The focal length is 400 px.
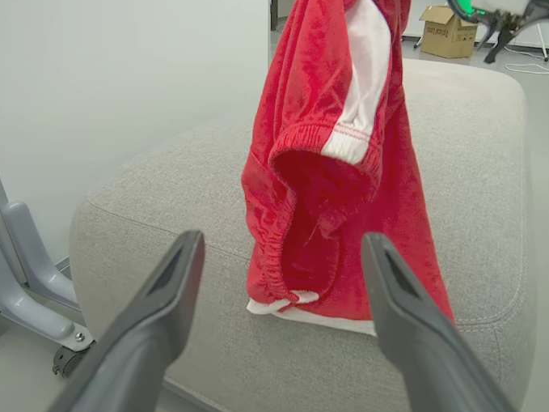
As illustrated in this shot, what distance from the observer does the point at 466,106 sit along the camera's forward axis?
0.74 m

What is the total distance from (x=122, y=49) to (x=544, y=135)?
162.0 cm

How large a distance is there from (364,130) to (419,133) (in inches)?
16.72

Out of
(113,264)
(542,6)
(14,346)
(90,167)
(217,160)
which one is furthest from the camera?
(90,167)

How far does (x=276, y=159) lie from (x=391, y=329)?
0.515ft

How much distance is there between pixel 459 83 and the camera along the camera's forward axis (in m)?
0.90

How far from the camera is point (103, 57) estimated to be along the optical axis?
0.78 meters

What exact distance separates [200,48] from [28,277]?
68.3cm

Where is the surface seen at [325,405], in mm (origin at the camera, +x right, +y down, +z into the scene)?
(50, 193, 374)

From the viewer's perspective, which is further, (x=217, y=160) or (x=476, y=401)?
(x=217, y=160)

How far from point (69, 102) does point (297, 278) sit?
63.8 centimetres

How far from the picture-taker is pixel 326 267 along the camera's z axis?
29.9 cm

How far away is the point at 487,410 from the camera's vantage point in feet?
0.20

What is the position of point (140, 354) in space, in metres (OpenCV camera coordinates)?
(-0.024, 0.027, 0.070)

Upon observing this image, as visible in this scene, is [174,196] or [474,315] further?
[174,196]

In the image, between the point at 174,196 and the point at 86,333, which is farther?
the point at 86,333

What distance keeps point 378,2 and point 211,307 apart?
1.014 ft

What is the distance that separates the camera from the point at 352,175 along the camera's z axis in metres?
0.23

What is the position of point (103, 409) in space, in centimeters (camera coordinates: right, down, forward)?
(-2.7, 3.2, 6.0)

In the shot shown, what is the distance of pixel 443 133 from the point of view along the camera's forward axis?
60.1 cm

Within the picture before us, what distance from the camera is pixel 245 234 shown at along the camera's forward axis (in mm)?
409

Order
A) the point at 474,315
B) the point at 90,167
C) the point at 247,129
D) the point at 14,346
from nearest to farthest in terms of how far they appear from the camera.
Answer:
the point at 474,315
the point at 247,129
the point at 14,346
the point at 90,167

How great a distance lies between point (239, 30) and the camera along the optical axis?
1.19 metres
